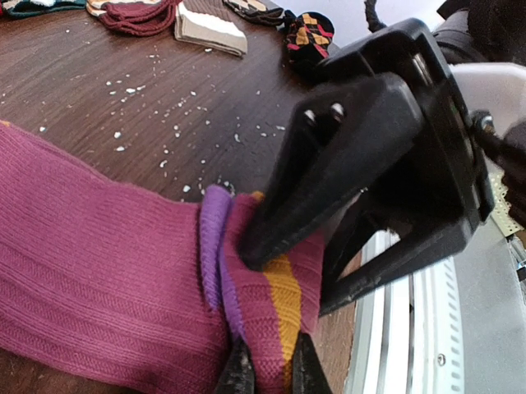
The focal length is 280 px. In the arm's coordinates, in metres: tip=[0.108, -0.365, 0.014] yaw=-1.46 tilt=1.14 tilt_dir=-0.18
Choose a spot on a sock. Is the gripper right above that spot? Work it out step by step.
Sock: at (99, 271)
Going straight down, the gripper lands at: (272, 345)
Offset right in the image: about -0.065 m
Offset up in the image: about 0.015 m
Image right, in the arm's axes = (cos(yaw), sin(yaw)) = (cos(-1.46), sin(-1.46)) = (0.111, -0.994)
Image up, in the arm's axes = (-sin(yaw), cos(yaw)) = (0.994, 0.111)
Move = offset right * image right + offset up * image up = -0.065 * (0.111, -0.994) + 0.015 * (0.994, 0.111) = (0.008, 0.066) m
Goal = tip + move = (0.108, -0.365) + (0.008, 0.066) = (0.116, -0.299) m
Length of the move = sqrt(0.008^2 + 0.066^2) = 0.066 m
Lined up (within 0.02 m)? 0.066 >= 0.02, so no
